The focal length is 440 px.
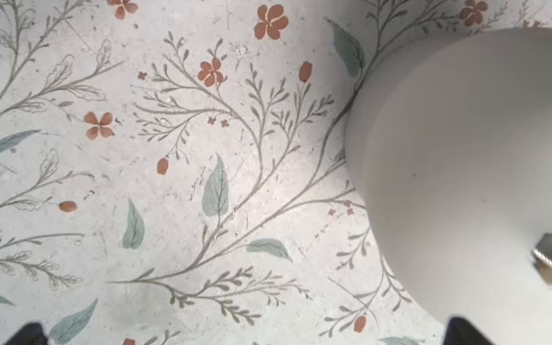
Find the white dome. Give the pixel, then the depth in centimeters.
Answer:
(495, 164), 14.3 centimeters

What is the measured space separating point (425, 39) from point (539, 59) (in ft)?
0.24

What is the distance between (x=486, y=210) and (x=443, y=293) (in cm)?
3.4

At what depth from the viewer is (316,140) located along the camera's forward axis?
0.23 m

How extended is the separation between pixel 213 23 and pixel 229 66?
0.02 m

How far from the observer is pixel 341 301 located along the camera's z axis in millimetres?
275

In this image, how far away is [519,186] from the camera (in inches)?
5.51

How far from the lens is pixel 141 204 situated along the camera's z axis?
0.734ft

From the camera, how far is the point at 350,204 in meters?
0.25

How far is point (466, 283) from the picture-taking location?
0.16 m

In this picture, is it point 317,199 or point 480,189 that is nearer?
point 480,189

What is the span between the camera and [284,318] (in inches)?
10.62

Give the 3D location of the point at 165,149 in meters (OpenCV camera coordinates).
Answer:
(-0.055, -0.011, 0.215)

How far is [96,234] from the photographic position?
22.5cm

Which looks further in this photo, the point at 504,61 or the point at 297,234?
the point at 297,234

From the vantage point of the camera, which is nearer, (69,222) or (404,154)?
(404,154)

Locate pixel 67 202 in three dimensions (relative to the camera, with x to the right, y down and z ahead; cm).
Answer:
(-10.3, 1.3, 21.5)

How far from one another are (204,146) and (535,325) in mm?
144
